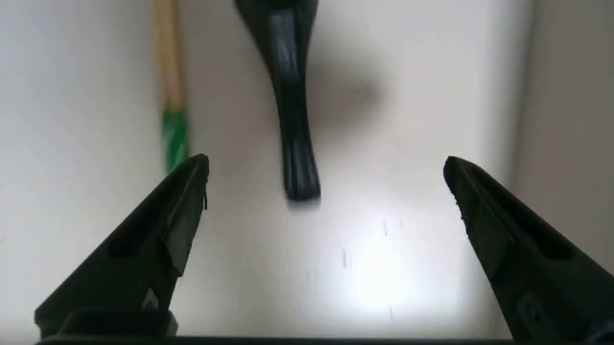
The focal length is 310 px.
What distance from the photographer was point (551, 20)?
0.192 metres

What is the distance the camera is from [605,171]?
15.8 cm

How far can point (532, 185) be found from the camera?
0.200 m

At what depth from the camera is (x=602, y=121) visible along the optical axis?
0.527ft
